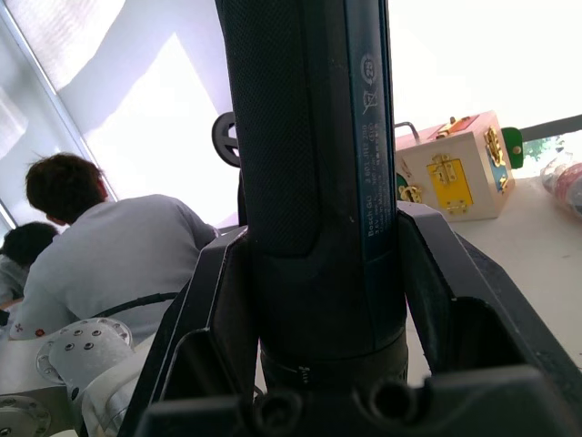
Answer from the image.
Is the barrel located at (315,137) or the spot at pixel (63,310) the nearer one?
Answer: It looks like the barrel located at (315,137) is nearer.
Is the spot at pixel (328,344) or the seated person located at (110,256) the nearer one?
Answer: It looks like the spot at pixel (328,344) is nearer.
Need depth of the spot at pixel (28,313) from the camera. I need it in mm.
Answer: The camera is 804 millimeters from the spot at pixel (28,313).
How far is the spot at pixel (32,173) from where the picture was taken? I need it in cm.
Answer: Somewhere near 93.4 centimeters.
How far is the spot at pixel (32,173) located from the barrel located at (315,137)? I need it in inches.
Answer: The distance is about 43.7 inches.
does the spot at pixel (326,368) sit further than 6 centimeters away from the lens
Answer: yes
